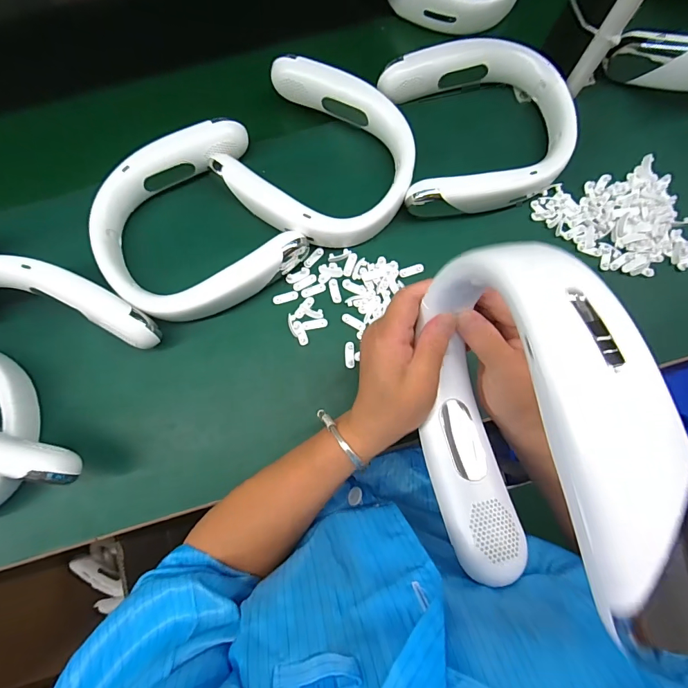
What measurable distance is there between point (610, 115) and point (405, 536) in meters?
0.538

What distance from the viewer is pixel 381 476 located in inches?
18.84

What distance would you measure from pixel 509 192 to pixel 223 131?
31.9 cm

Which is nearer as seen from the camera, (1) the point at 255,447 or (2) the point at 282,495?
(2) the point at 282,495

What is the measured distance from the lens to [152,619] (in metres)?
0.264

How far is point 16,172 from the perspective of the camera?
67.4cm

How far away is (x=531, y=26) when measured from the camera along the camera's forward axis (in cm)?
53.0

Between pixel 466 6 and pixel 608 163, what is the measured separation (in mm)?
255

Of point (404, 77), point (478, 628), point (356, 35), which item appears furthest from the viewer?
point (356, 35)

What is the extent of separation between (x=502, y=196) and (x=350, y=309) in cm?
20.7

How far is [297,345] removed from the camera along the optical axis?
1.440 feet

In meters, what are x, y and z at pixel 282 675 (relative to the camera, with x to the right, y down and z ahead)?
(-0.030, 0.165, 0.200)

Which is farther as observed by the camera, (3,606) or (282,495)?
(3,606)

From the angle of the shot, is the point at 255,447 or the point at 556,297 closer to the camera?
the point at 556,297

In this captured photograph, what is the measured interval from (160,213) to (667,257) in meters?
0.585

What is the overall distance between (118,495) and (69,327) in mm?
190

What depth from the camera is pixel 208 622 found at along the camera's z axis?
26.0 cm

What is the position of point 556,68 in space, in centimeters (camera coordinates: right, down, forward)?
(23.7, -30.8, 44.9)

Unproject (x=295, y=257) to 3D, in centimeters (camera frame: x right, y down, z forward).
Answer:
(-5.4, -9.7, 44.7)

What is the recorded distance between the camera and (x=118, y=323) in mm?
398

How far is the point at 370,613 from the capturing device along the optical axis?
0.775 ft

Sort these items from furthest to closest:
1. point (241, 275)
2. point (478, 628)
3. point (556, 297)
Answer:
point (241, 275) → point (478, 628) → point (556, 297)

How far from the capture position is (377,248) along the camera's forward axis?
46.0 cm
